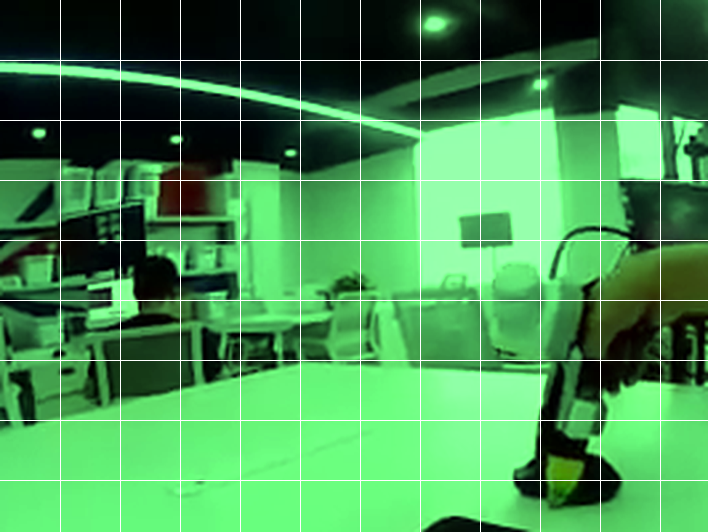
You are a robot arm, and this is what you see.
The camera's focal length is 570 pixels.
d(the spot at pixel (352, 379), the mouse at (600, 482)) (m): 0.78
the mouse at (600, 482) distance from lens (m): 0.42
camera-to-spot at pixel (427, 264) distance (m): 6.00
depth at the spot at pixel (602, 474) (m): 0.43
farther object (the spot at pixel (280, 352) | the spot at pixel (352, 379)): spot at pixel (280, 352)
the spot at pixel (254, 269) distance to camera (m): 6.24
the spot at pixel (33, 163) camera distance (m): 4.83
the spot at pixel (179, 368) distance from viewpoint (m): 2.13
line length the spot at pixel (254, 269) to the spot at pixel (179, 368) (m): 4.15
